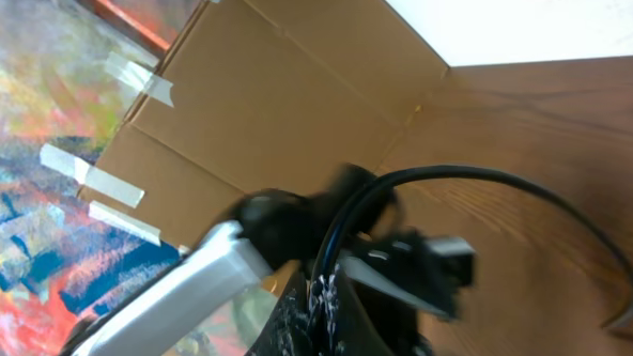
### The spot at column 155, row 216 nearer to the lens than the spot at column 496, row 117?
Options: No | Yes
No

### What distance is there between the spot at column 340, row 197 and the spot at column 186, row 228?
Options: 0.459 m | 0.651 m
0.651 m

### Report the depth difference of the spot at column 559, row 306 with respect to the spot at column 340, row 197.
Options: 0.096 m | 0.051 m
0.096 m

